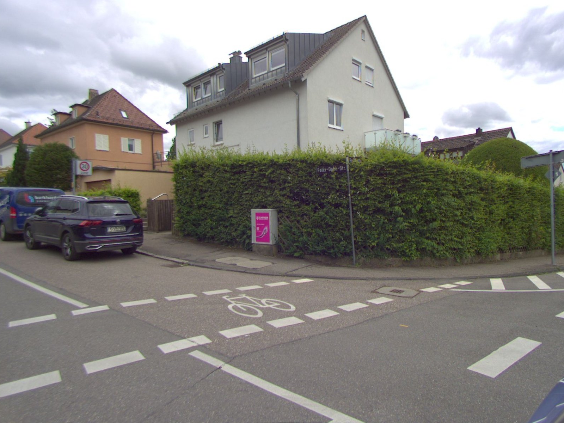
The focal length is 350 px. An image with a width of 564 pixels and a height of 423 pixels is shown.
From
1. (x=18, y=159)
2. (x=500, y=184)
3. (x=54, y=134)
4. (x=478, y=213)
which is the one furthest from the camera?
(x=54, y=134)

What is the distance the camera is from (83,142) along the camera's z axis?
31.9 metres

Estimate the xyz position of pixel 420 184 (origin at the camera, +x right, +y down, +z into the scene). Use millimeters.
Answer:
(3687, -691, 9247)

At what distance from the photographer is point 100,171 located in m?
27.3

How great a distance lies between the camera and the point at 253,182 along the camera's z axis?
10.5m

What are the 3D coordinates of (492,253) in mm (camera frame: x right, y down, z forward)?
(6735, 1292, 11073)

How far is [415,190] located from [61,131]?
121 ft

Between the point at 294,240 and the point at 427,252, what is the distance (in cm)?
379

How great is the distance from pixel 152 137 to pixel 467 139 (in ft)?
120

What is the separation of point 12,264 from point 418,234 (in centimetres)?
1041

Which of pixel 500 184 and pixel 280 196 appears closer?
pixel 280 196

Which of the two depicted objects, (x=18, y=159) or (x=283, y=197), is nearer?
(x=283, y=197)

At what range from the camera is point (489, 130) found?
134 ft

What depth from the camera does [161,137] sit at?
3756 centimetres

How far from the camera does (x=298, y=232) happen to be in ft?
32.0

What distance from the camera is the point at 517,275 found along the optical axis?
8971 millimetres

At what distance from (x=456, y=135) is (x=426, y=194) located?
4046cm

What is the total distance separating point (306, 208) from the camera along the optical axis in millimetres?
9771

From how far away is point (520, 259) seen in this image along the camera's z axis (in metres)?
12.2

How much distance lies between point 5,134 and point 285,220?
7184 cm

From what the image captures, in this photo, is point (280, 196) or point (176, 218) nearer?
point (280, 196)

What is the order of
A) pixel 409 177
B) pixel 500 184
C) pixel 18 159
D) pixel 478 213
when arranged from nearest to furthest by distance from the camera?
pixel 409 177 < pixel 478 213 < pixel 500 184 < pixel 18 159

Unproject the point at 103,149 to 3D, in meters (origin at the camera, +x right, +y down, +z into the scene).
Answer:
(-16.62, -5.58, 32.88)
